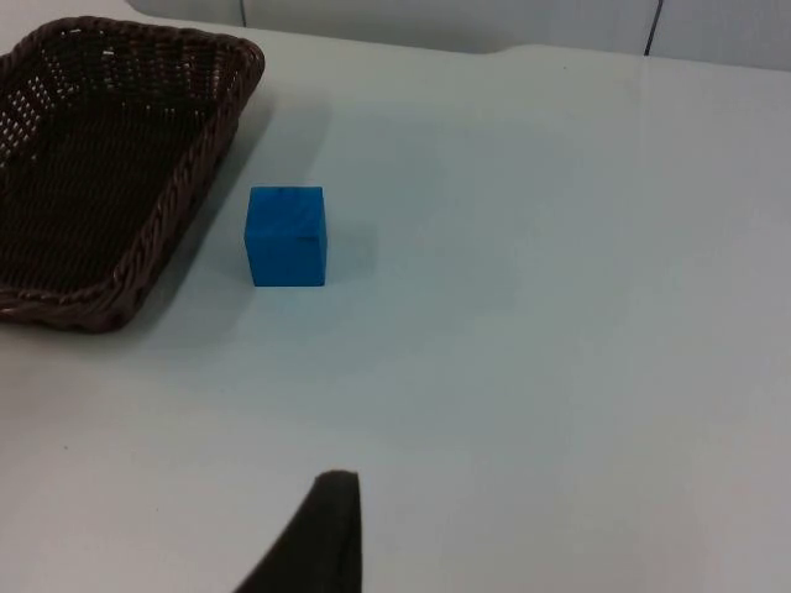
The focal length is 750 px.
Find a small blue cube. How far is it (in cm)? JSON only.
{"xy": [287, 227], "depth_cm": 47.0}
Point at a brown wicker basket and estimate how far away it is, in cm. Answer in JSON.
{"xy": [119, 111], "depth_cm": 59.3}
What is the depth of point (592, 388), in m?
0.452
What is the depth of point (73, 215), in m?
0.523
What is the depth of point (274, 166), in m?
0.576
